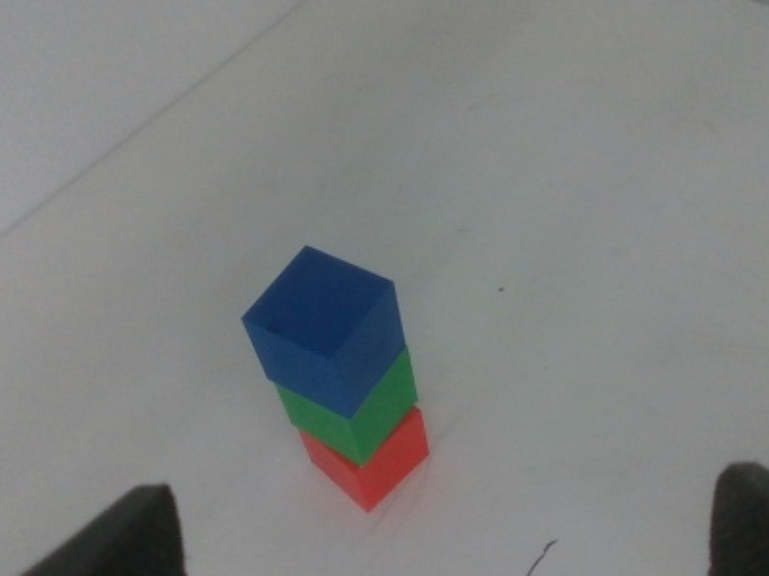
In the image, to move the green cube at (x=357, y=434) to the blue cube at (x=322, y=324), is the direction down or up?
up
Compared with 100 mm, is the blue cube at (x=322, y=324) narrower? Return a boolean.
true
